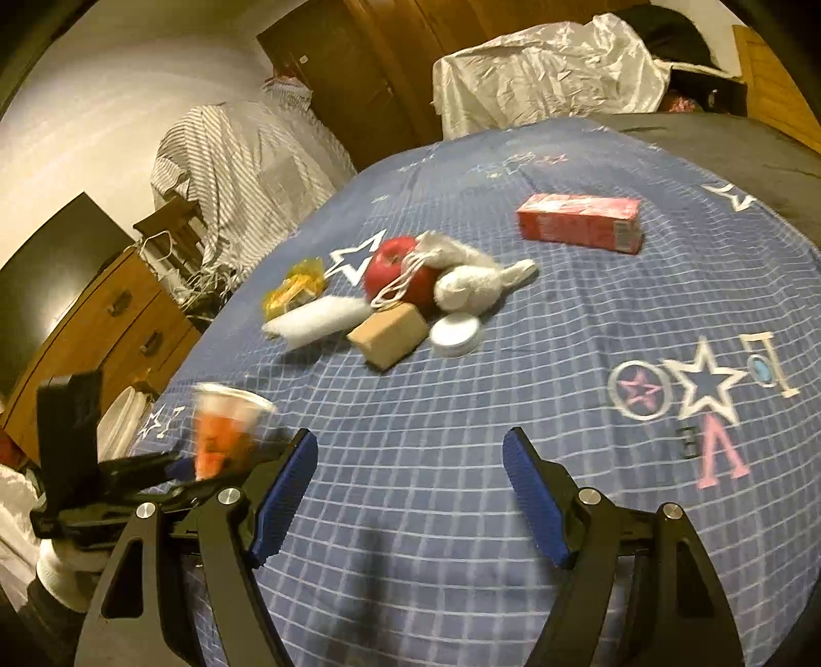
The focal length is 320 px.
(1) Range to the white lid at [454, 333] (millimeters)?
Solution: Approximately 216 mm.
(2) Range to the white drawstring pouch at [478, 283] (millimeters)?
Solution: Approximately 226 mm.
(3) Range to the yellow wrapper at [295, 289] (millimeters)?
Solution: Approximately 346 mm.
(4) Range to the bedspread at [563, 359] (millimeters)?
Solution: Approximately 176 mm.
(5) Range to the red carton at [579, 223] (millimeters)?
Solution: Approximately 239 mm.
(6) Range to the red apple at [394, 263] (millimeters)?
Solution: Approximately 242 mm.
